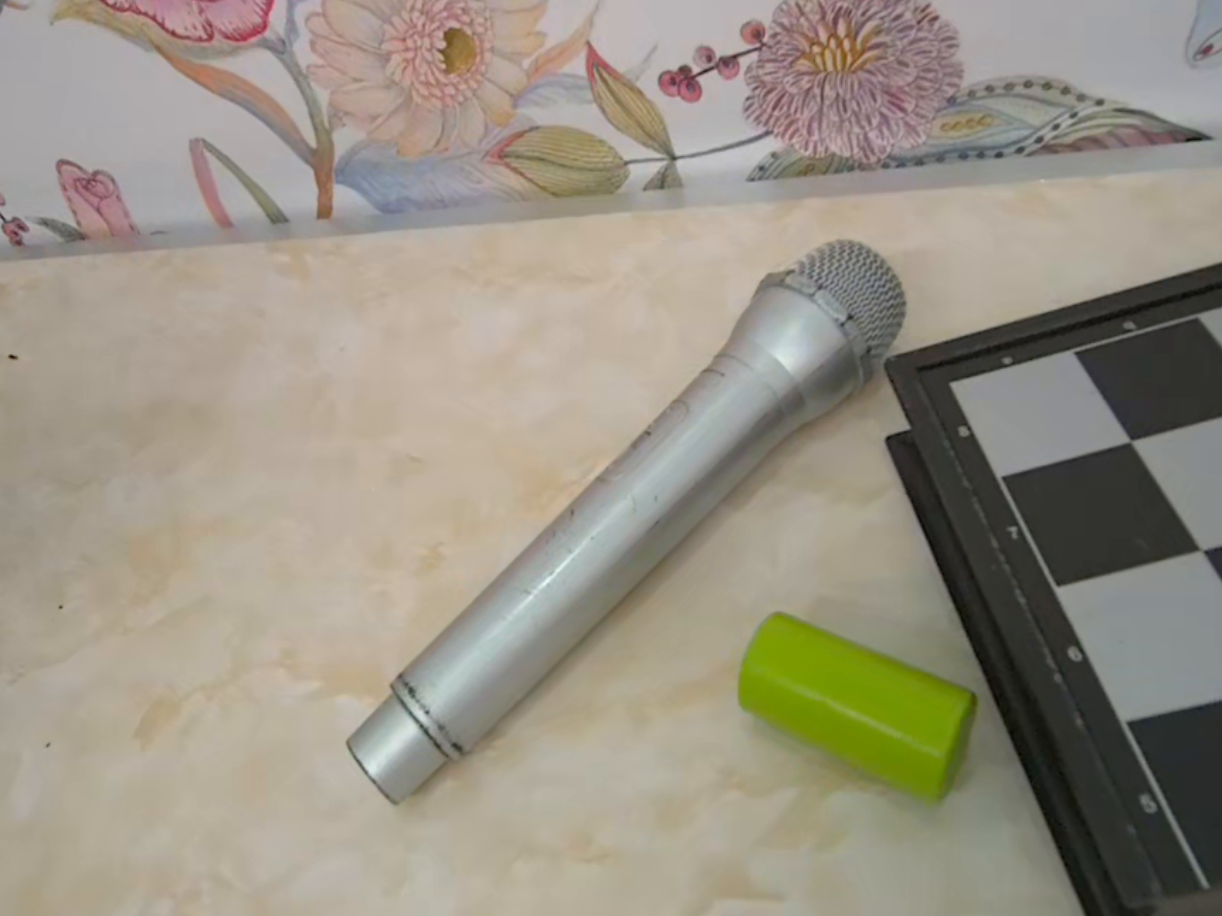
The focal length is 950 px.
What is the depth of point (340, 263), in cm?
49.4
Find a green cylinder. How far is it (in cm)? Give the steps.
Pixel: (858, 704)
Edges: (832, 755), (879, 653)
Span in the image = √((879 − 832)² + (755 − 653)²) = 112 px
True span ≈ 2.9 cm
Distance = focal length × true span ÷ span in the image = 950 × 2.9 ÷ 112 = 24.6 cm
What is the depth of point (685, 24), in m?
0.419
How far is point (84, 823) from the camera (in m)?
0.336
